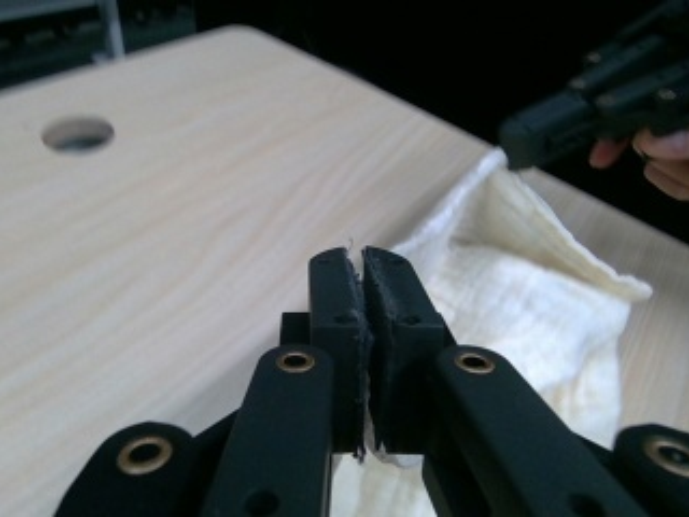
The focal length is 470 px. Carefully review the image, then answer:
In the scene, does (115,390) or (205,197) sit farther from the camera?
(205,197)

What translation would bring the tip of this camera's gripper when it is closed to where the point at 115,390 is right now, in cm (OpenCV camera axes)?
(-10.9, 5.4, 9.6)

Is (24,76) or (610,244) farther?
(24,76)

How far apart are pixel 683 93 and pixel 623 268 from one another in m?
0.159

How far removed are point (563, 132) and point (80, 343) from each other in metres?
0.253

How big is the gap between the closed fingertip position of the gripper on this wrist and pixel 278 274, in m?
0.167

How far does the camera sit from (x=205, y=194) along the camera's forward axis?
0.312m

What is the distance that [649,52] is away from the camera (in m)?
0.234

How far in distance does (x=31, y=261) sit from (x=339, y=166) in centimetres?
21.6

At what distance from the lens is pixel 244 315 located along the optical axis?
25.1 centimetres

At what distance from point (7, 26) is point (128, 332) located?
1978 millimetres

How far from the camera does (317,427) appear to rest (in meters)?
0.059

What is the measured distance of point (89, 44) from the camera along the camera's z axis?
175.1cm

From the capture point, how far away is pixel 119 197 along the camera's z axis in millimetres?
295

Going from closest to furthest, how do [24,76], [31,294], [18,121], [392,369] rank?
[392,369] → [31,294] → [18,121] → [24,76]

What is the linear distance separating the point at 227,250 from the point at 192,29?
2.104 m

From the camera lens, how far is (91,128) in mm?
351

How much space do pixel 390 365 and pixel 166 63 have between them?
436 mm

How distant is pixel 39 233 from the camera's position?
263mm

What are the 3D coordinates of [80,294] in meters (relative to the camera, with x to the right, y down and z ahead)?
(-0.141, 0.019, 0.241)

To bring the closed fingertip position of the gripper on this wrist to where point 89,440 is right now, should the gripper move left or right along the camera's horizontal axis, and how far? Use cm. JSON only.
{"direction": "left", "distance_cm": 11.2}

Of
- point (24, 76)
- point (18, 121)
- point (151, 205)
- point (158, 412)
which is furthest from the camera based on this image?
point (24, 76)

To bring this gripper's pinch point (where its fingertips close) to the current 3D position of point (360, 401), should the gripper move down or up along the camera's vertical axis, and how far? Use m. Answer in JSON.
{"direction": "down", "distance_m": 0.018}

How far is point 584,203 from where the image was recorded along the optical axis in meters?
0.384

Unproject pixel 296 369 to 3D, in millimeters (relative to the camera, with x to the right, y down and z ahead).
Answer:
(-8, 17, 71)

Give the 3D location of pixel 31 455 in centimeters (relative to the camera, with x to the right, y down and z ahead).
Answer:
(-13.0, 8.2, 18.4)
